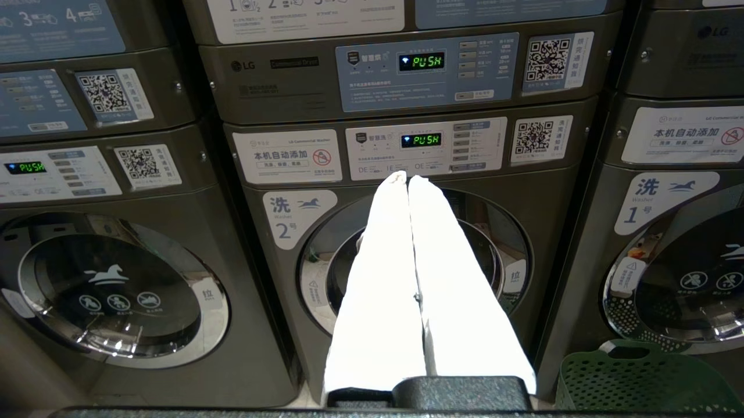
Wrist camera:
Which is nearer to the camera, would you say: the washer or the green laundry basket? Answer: the washer
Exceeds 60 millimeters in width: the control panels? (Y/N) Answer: Y
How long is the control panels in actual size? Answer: 282 millimeters
